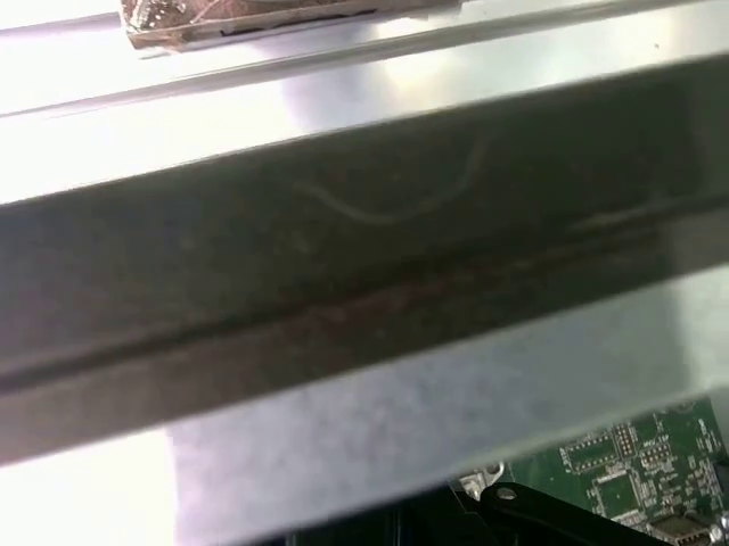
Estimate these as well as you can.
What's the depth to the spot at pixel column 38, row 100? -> Its depth is about 0.202 m.
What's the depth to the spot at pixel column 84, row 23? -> Its depth is about 0.204 m.
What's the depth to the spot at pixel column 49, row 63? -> Its depth is about 0.202 m.
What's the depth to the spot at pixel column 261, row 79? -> Its depth is about 0.214 m.
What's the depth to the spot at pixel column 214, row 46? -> Its depth is about 0.209 m.
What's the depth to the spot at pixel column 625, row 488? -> Its depth is about 0.176 m.
